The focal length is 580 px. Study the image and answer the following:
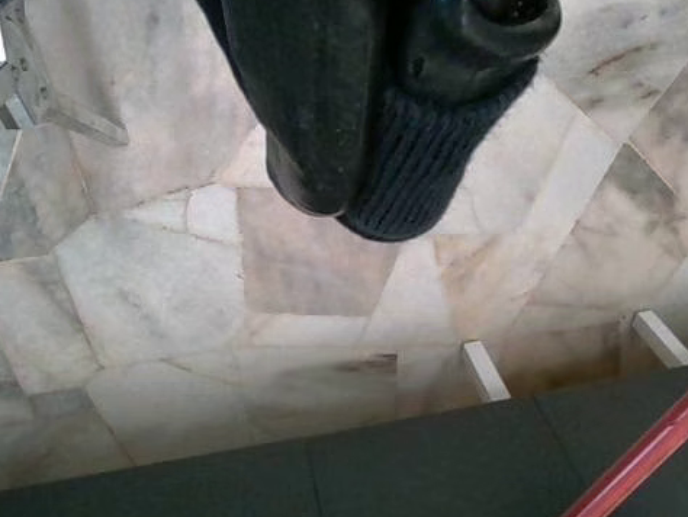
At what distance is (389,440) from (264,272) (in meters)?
0.32

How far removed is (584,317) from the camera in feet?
3.94

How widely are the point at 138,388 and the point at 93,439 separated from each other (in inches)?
5.97

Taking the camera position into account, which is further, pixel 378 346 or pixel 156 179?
pixel 378 346

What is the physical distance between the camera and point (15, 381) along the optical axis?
3.147ft

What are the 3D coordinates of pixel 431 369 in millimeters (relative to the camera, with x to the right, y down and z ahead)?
(178, 224, 1187)

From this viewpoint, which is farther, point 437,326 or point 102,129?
point 437,326

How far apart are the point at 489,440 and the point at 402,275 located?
303 millimetres

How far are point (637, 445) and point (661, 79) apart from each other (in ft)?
2.89

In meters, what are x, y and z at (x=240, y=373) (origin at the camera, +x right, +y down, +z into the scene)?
(-0.188, 0.209, 1.068)

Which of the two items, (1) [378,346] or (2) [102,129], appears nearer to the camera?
(2) [102,129]

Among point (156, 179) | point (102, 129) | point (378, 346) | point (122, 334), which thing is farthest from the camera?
point (378, 346)

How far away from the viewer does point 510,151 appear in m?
0.91

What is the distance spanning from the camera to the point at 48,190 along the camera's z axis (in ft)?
2.57

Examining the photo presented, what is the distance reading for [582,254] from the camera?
108.6 centimetres

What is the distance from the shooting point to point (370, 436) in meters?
0.89

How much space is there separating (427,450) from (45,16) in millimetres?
756

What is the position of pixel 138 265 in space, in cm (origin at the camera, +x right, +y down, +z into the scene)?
(-31.0, 0.9, 88.3)

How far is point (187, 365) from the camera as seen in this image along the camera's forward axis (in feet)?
3.36

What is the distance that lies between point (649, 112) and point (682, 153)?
0.414 feet

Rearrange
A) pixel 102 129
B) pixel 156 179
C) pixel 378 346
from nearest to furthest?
1. pixel 102 129
2. pixel 156 179
3. pixel 378 346

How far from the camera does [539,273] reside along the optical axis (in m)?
1.09

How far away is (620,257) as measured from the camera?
111.7 cm
